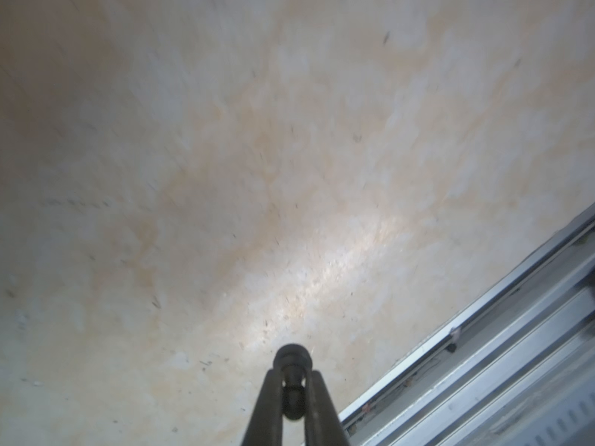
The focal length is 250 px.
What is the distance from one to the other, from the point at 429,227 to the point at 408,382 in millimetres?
111

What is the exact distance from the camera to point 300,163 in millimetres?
148

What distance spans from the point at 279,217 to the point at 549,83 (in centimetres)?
18.2

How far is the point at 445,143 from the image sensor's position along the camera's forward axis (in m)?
0.16

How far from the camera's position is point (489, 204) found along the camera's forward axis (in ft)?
0.56

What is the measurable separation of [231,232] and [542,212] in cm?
20.8

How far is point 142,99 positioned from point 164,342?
0.437ft

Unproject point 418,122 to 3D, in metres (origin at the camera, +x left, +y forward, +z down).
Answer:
(-0.071, 0.155, -0.055)

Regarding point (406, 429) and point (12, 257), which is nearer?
point (12, 257)

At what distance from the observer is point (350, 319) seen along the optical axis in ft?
0.56

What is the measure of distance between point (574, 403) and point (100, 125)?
0.38 metres

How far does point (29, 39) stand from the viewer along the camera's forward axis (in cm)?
11.7

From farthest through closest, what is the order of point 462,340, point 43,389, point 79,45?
point 462,340
point 43,389
point 79,45

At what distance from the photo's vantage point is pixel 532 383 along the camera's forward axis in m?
0.20

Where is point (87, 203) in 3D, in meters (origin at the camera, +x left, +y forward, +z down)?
(0.116, 0.132, -0.010)

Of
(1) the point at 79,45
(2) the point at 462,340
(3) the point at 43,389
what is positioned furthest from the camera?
(2) the point at 462,340

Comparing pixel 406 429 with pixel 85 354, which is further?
pixel 406 429

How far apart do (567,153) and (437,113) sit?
0.10m

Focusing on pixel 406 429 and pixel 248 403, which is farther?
pixel 406 429

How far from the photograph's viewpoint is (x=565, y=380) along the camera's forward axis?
20.1 cm

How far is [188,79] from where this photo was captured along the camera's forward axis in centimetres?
13.1

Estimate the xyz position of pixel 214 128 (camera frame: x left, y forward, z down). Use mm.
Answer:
(46, 137, -48)

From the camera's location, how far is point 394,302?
173 millimetres
